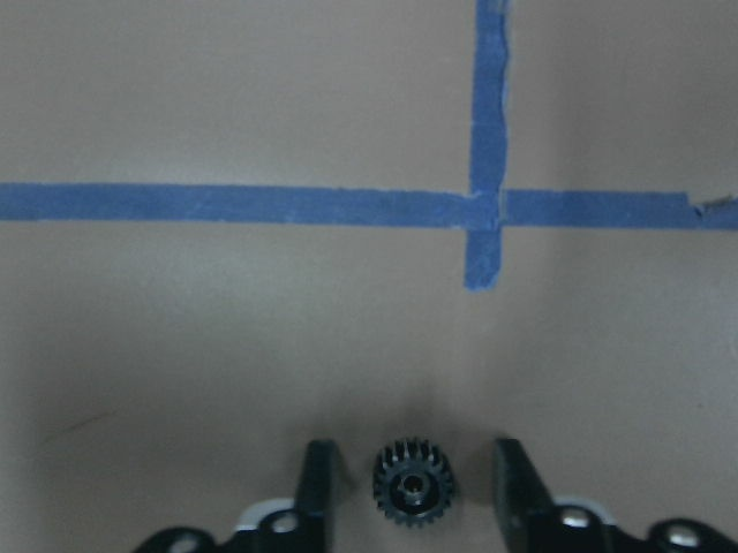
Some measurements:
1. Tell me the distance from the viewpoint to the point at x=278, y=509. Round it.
~11cm
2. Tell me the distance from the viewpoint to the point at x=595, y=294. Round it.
~15cm
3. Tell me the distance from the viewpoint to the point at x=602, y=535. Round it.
~10cm
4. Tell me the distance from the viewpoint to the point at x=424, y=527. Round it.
~13cm
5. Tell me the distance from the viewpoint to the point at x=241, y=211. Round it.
~14cm
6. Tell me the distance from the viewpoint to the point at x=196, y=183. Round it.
~14cm
